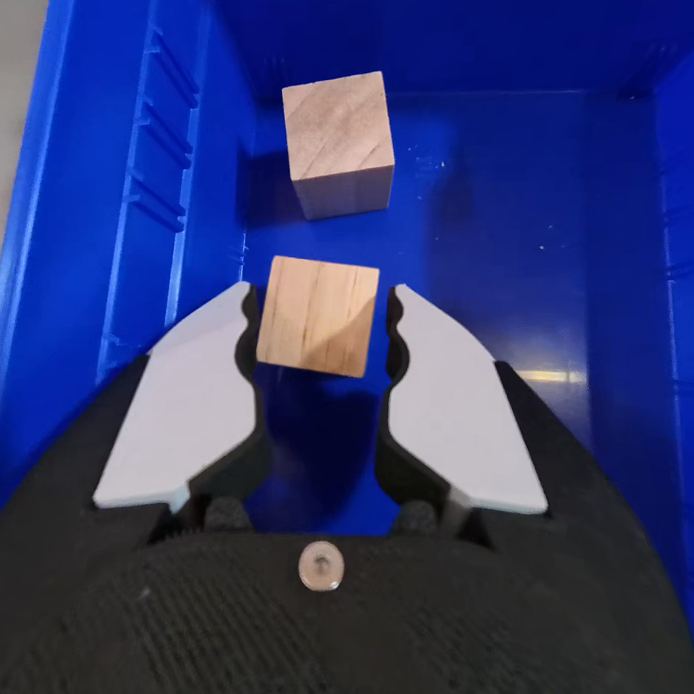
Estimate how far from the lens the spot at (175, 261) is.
The spot at (175, 261) sits about 4.7 in away.
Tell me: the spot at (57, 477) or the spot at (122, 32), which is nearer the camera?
That's the spot at (57, 477).
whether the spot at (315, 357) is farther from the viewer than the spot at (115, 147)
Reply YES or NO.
YES
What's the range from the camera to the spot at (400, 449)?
It's about 2.9 in away.
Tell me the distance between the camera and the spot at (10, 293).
Depth: 2.8 in.
